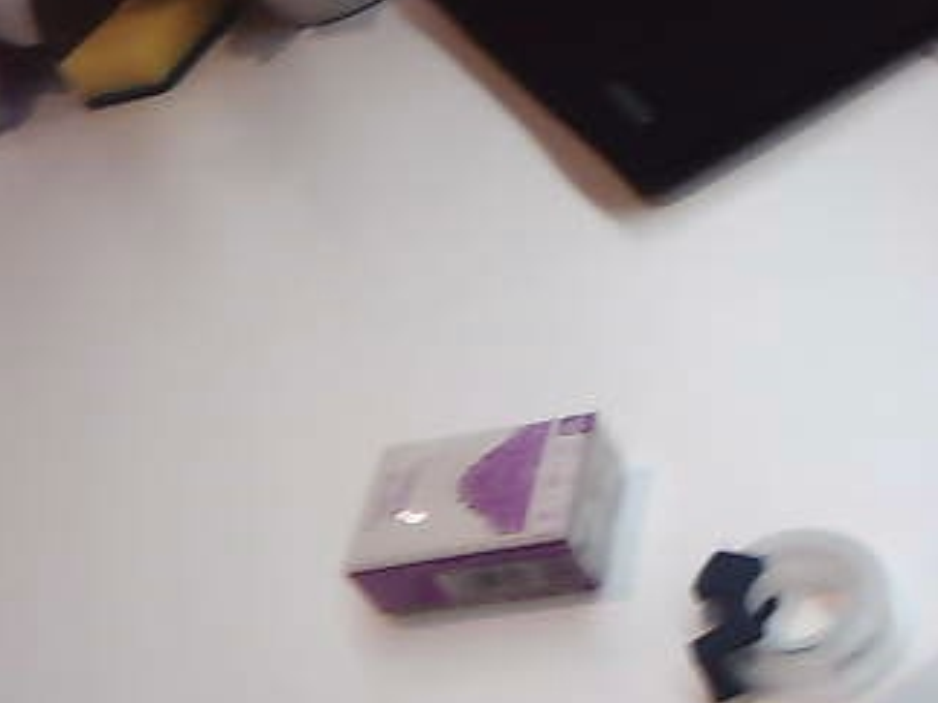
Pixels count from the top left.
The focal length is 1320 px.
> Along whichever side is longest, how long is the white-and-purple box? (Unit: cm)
8.1 centimetres
